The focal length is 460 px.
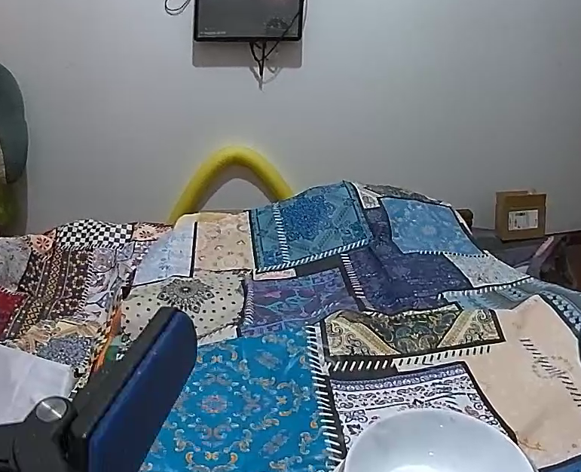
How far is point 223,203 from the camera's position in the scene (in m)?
1.851

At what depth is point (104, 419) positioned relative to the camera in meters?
0.081

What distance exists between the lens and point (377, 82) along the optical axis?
1.717 meters

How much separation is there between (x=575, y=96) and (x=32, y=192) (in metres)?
2.492

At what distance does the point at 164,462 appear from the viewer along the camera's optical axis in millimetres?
422

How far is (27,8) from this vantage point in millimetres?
1486

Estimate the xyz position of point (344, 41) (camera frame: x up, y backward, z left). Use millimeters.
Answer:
(739, -1646, -186)

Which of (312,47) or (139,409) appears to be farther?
(312,47)

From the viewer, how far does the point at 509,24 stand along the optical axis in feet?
5.394

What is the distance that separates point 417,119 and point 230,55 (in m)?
0.793

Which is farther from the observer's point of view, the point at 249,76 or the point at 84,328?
the point at 249,76

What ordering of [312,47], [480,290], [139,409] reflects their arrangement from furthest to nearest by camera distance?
[312,47] > [480,290] > [139,409]

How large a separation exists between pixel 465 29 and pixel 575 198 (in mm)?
1059

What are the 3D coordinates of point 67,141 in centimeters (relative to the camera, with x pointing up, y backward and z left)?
(34.6, -170.7, 92.5)

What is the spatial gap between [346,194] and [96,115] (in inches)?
45.77

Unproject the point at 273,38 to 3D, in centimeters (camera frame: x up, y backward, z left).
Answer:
(70.1, -155.8, 8.0)

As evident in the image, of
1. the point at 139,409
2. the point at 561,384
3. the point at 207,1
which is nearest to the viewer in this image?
the point at 139,409

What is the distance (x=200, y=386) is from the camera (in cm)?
53.4

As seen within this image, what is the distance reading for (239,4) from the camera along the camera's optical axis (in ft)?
4.917

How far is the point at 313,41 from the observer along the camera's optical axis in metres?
1.642

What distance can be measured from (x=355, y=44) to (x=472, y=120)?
607 millimetres

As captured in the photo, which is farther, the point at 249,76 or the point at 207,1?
the point at 249,76

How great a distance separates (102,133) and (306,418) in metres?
1.569
